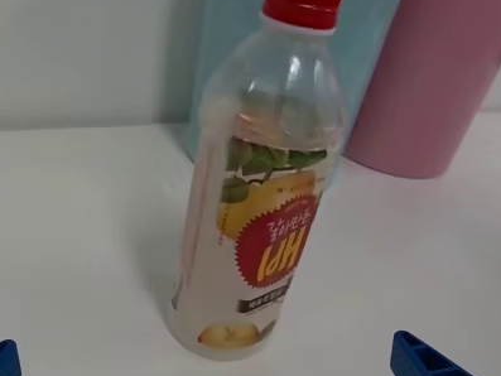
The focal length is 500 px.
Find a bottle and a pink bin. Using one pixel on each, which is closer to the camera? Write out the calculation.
Bottle: pixel (269, 136), depth ≈ 20.9 cm
Pink bin: pixel (454, 22), depth ≈ 42.8 cm
Comparison: 20.9 < 42.8
Answer: bottle
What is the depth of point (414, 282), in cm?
37.3
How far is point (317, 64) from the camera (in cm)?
20.7
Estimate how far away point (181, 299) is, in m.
0.279
